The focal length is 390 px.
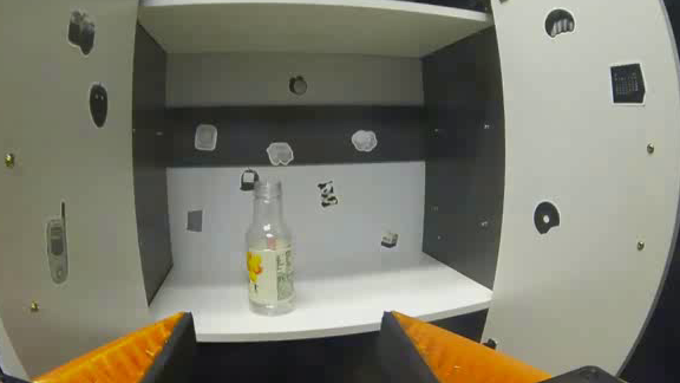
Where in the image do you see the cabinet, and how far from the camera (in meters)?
(309, 24), 0.485 meters

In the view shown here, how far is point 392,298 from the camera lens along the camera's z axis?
20.60 inches

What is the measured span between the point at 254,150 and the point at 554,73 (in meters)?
0.496

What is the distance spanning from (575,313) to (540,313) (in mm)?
62

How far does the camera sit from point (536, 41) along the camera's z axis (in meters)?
0.369

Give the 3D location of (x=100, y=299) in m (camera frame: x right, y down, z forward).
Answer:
(-0.193, 0.110, 0.258)

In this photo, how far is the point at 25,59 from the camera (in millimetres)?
142

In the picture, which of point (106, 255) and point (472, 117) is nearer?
point (106, 255)

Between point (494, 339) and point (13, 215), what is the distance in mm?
558

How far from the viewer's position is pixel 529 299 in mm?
413

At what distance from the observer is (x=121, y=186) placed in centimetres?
32.2

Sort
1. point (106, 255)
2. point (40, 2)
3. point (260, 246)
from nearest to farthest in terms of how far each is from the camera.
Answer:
point (40, 2) → point (106, 255) → point (260, 246)

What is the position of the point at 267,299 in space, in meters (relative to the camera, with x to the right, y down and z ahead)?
(-0.089, 0.160, 0.463)

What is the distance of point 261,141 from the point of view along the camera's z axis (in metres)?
0.649

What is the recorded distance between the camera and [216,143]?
63.2 centimetres

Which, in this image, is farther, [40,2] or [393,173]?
[393,173]

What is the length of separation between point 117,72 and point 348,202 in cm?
48.6

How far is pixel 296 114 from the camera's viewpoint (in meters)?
0.656
